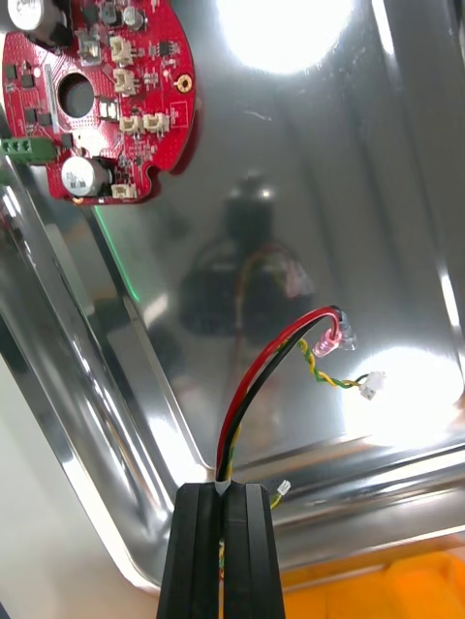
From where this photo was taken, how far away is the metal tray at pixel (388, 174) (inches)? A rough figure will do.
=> About 7 in.
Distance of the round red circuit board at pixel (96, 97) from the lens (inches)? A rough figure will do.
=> About 6 in.
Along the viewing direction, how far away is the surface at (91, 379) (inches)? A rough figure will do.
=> About 8 in.
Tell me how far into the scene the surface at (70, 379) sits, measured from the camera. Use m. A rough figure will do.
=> About 0.19 m.
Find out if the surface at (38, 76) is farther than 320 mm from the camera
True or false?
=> False.
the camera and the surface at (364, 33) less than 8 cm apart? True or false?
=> False.
